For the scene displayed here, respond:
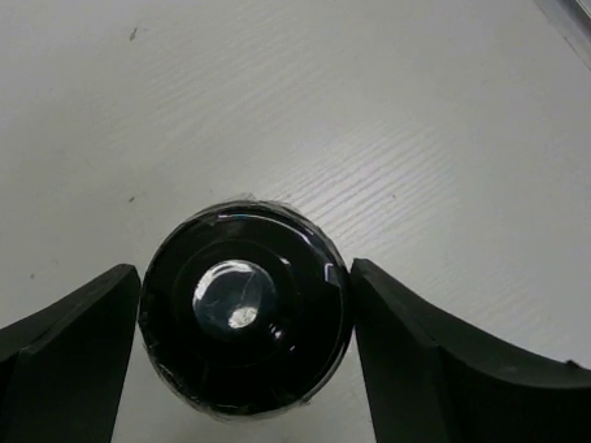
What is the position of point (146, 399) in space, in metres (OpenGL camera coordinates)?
(-0.069, -0.082, -0.233)

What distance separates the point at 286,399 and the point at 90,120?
0.19 meters

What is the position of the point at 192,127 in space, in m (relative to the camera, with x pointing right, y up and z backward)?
(-0.052, 0.048, -0.256)

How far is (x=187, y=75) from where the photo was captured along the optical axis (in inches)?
10.26

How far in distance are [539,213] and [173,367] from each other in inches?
7.78

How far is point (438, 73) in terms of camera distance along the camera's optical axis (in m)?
0.26

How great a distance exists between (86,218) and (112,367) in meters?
0.14

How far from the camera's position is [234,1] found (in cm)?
26.9

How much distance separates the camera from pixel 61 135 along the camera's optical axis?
0.25 meters

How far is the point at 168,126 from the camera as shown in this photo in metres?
0.26

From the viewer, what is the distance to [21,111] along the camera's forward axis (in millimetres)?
256

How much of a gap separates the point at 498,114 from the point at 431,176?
4.7cm

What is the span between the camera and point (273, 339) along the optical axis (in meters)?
0.12

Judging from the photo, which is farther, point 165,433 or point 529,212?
point 529,212

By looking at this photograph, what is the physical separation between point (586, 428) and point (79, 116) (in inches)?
10.24

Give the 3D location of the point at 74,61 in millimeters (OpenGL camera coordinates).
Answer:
(-117, 85, -261)

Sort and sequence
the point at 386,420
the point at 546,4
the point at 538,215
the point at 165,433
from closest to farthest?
the point at 386,420, the point at 165,433, the point at 538,215, the point at 546,4

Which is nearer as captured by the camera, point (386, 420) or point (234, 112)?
point (386, 420)

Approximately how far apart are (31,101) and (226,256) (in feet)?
0.63

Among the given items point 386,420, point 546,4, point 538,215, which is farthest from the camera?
point 546,4

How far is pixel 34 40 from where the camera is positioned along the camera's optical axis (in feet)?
0.86

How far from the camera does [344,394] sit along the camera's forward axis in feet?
0.77

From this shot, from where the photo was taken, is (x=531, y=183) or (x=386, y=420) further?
(x=531, y=183)
